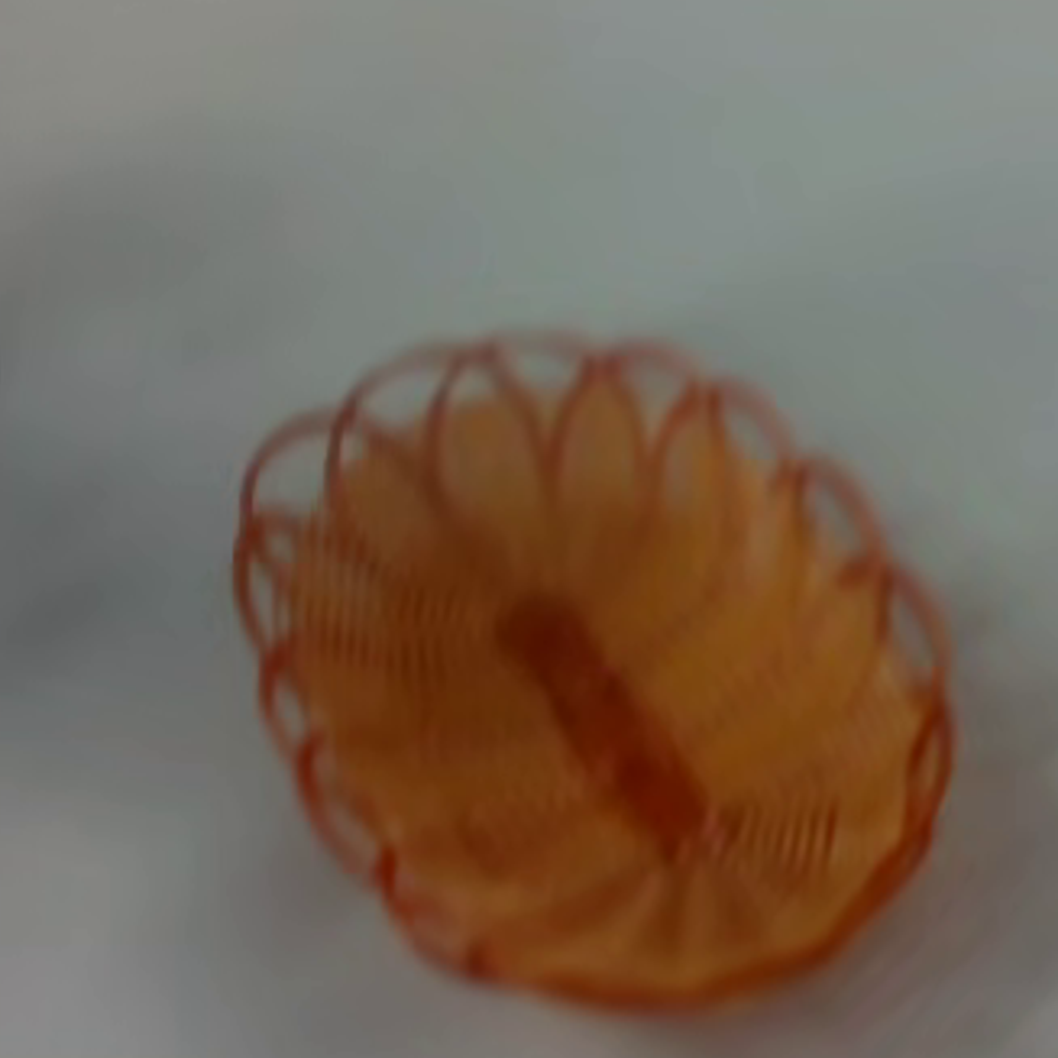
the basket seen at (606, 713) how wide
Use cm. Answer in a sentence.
The basket seen at (606, 713) is approximately 13.8 cm in width.
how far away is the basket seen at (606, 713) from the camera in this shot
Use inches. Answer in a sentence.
From the lens, the basket seen at (606, 713) is about 16.4 in away.
